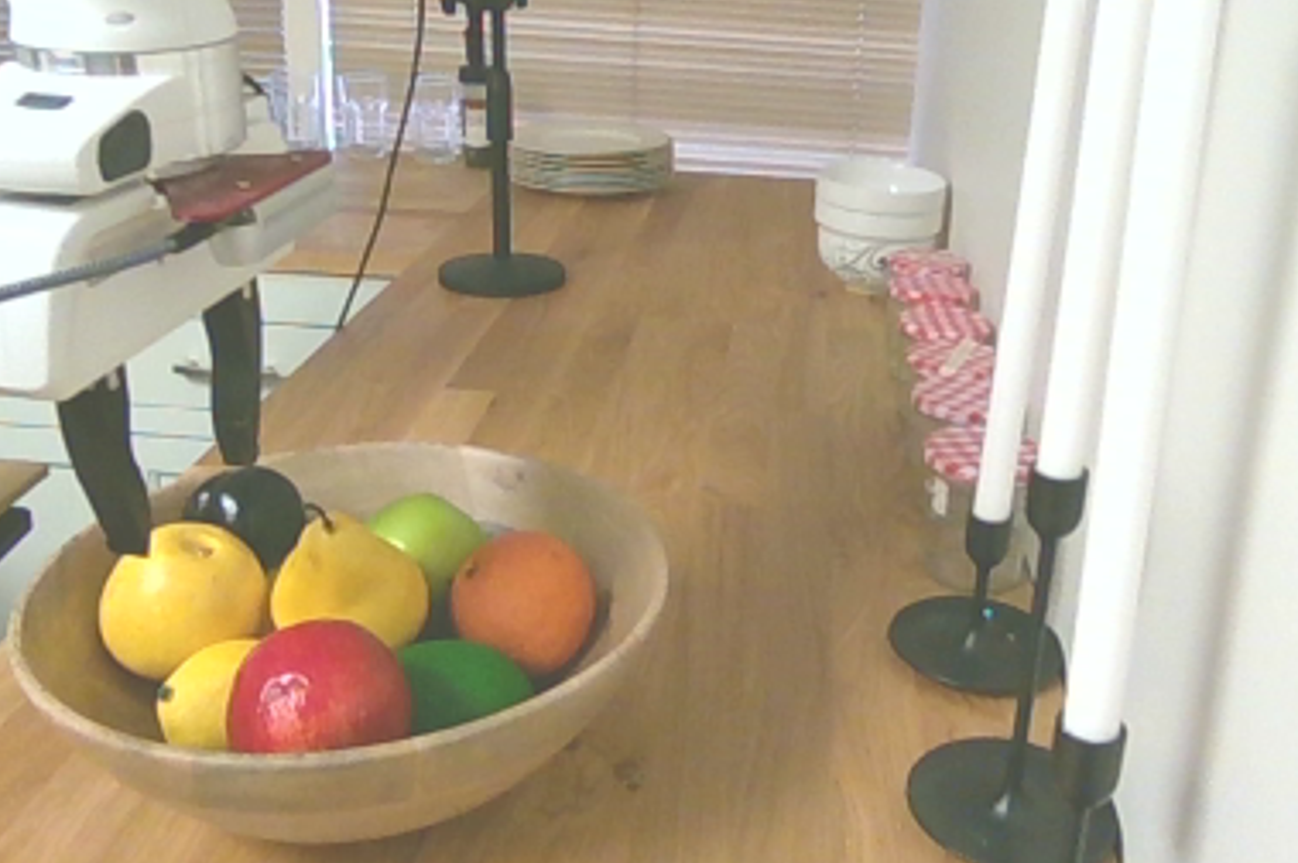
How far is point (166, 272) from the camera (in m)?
0.564
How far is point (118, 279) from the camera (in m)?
0.533
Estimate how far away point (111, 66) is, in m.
0.511
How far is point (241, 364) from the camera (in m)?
0.646
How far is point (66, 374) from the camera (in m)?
0.508
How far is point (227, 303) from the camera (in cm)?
63.3
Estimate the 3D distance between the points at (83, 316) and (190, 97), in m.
0.095
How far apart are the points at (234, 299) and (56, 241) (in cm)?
14.9
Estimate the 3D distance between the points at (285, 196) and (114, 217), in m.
0.139
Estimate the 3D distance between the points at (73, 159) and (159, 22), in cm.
6.9
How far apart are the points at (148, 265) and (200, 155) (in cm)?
5.2
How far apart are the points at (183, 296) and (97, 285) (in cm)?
5.8
